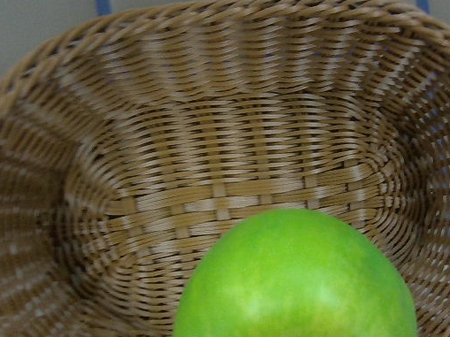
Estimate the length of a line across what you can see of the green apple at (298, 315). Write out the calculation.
Physical span ~ 8.0 cm
Edges: (177, 315), (415, 315)
Span in the image = 415 - 177 = 238 px
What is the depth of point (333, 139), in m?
0.304
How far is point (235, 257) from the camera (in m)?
0.131
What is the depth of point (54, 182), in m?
0.272
